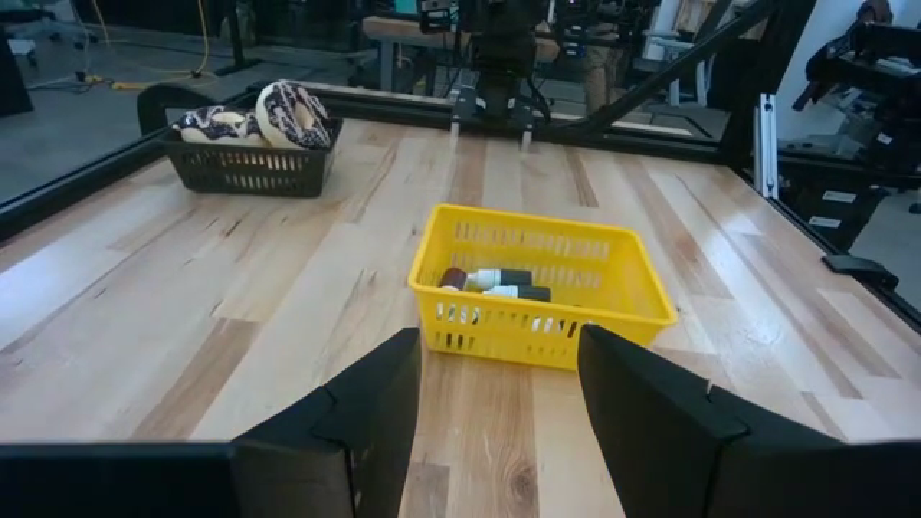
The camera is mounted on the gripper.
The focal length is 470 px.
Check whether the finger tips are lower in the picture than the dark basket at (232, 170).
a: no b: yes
b: yes
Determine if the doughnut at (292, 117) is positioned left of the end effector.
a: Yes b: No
a: Yes
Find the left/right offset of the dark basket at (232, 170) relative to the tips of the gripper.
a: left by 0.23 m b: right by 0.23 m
a: left by 0.23 m
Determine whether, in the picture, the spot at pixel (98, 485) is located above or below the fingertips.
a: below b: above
a: below
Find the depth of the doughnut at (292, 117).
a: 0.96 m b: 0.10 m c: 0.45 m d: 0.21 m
c: 0.45 m
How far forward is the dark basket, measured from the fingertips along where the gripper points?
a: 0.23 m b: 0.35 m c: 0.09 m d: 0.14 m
b: 0.35 m
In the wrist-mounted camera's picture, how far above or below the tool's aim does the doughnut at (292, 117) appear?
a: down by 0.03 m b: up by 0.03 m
b: up by 0.03 m
